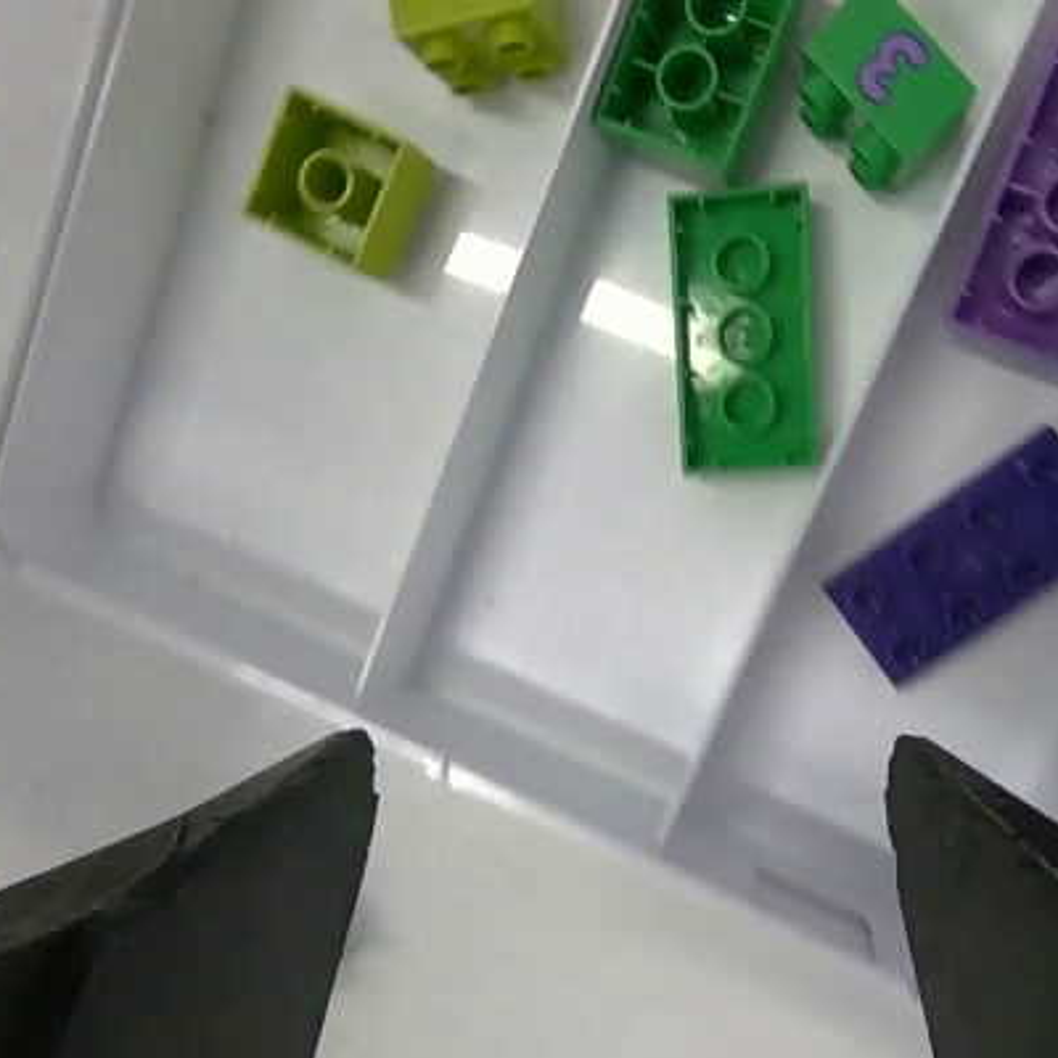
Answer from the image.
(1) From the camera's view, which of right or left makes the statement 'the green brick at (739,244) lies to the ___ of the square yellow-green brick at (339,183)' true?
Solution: right
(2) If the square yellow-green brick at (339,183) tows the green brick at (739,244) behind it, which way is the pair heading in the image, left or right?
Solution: left
